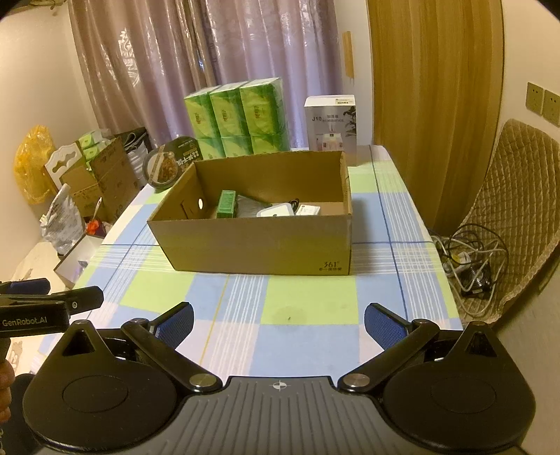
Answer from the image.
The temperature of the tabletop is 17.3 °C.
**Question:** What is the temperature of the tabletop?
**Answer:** 17.3 °C

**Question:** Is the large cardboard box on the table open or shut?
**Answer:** Open

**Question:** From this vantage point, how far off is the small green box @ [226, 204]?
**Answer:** About 50.1 centimetres.

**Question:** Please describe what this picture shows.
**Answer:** A black gripper is positioned in front of a table with a checked cover, on which an open cardboard box holding a few items stands near green packages, with curtains and a woven chair in the background.

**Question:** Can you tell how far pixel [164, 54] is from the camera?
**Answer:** About 123.4 centimetres.

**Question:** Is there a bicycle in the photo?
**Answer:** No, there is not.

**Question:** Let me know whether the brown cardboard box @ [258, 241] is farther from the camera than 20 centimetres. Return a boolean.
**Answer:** True

